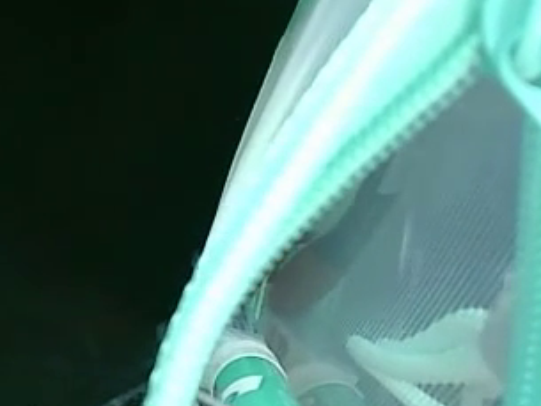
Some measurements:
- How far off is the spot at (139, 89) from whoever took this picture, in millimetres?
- It's roughly 234 mm from the lens.
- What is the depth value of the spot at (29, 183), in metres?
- About 0.233 m.
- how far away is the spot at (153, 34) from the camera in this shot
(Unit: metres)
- Somewhere near 0.234 m.
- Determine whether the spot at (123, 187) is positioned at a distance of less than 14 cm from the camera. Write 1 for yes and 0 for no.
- 0
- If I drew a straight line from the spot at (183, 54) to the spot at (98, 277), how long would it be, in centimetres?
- The distance is about 6.9 cm.
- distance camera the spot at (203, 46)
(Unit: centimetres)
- That's 23.5 cm.
